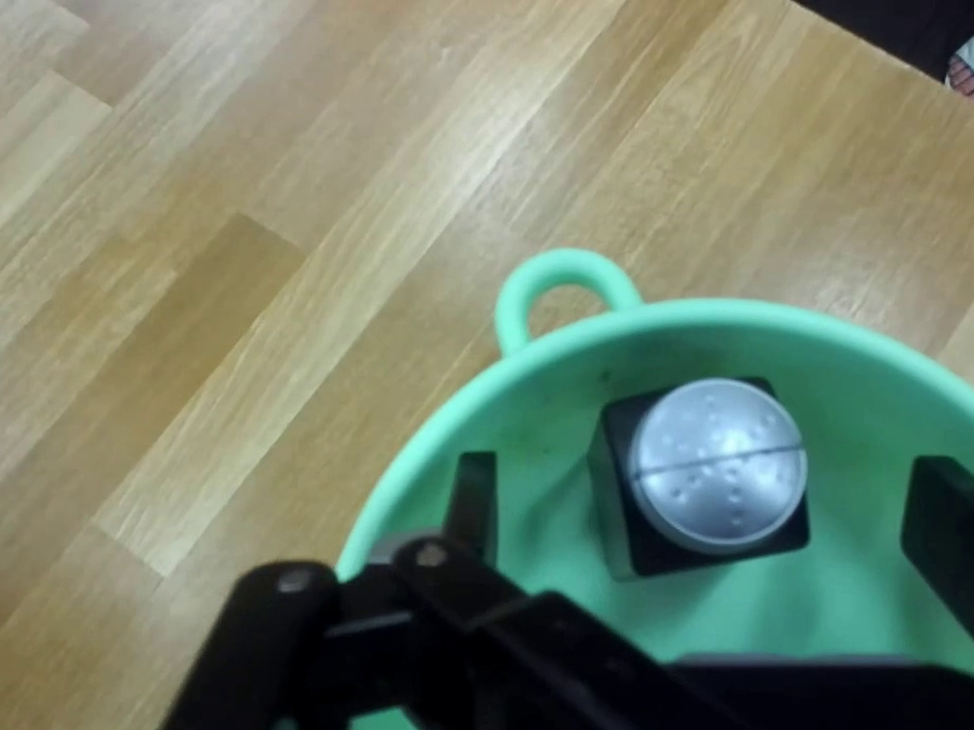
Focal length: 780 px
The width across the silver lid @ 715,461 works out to 34 mm.
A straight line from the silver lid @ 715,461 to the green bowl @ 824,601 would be 71 mm long.
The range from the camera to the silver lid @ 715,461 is 149 mm.
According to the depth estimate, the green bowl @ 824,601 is 196 mm from the camera.
